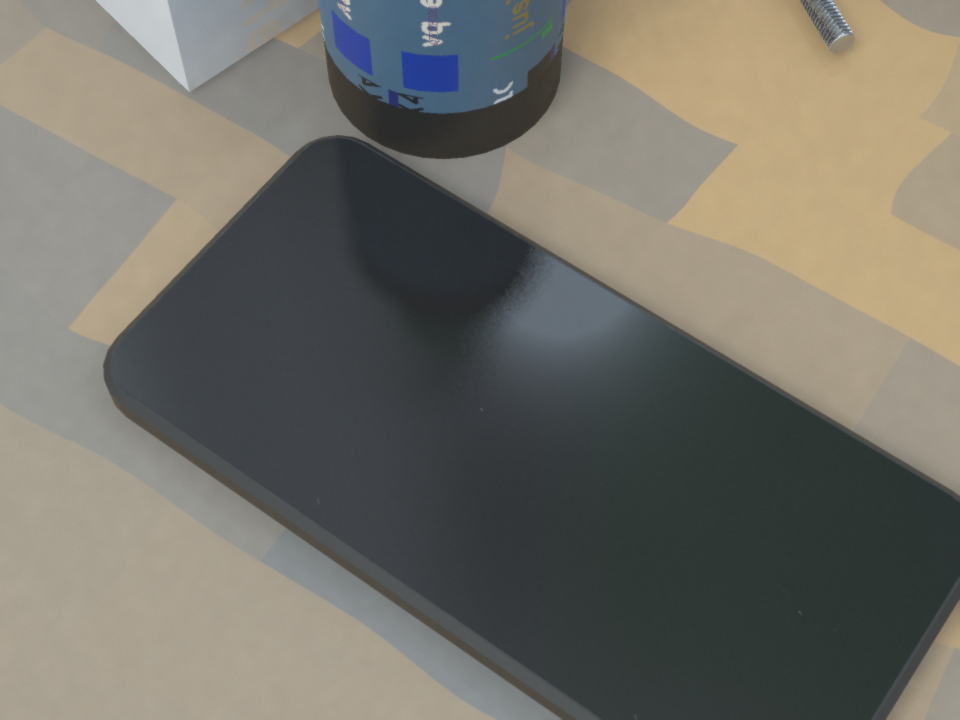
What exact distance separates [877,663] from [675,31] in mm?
146

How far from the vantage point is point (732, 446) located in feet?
0.958

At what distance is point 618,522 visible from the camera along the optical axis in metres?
0.285

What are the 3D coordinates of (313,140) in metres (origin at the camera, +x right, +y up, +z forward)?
(-0.033, 0.044, 0.328)

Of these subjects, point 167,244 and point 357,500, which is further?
point 167,244

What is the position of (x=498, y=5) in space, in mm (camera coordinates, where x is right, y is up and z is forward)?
(3, 64, 297)

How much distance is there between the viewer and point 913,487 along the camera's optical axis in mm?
288

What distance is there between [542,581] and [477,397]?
3.7 centimetres

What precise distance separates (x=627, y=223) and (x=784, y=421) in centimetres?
5.6

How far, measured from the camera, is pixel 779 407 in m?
0.296

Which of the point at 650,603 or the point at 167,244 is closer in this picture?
the point at 650,603

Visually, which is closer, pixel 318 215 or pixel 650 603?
pixel 650 603

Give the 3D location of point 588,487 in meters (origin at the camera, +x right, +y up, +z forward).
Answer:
(0.019, -0.022, 0.288)

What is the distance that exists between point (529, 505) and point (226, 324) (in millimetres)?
67

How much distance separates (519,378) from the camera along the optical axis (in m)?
0.299

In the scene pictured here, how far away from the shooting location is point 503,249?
0.313 m

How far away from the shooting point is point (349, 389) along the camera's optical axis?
0.976 feet

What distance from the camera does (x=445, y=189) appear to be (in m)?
0.321

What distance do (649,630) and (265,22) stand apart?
153 mm

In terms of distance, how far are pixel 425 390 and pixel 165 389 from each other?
1.86 inches

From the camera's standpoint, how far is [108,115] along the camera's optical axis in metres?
0.339
